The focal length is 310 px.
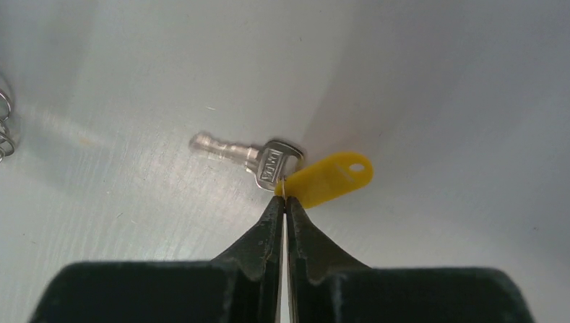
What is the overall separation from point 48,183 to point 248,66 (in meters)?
0.119

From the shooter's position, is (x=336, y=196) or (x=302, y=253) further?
(x=336, y=196)

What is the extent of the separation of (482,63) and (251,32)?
0.096 metres

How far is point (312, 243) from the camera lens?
0.292 ft

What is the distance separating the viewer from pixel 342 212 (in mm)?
154

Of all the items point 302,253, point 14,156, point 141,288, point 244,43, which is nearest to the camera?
point 141,288

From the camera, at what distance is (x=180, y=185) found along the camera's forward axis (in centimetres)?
15.3

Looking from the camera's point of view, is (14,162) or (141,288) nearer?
(141,288)

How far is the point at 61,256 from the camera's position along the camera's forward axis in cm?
17.2

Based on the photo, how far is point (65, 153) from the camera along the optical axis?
0.495ft

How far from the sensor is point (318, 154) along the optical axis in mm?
144

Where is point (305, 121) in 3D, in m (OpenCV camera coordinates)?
(0.009, -0.018, 0.139)

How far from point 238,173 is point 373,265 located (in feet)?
0.283

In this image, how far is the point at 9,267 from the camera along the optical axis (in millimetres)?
177

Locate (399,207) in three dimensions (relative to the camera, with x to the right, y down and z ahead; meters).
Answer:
(0.056, 0.023, 0.151)

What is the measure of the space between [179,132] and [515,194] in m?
0.162

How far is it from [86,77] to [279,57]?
0.086 m

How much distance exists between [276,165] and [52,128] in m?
0.107

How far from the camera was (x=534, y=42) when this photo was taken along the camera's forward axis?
0.406 ft

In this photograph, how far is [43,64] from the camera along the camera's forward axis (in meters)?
0.137

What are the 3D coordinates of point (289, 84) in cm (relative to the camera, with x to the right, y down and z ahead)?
(0.2, -3.3, 13.4)

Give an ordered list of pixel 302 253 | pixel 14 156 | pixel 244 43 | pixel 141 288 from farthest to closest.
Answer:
1. pixel 14 156
2. pixel 244 43
3. pixel 302 253
4. pixel 141 288

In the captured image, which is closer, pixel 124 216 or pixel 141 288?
pixel 141 288
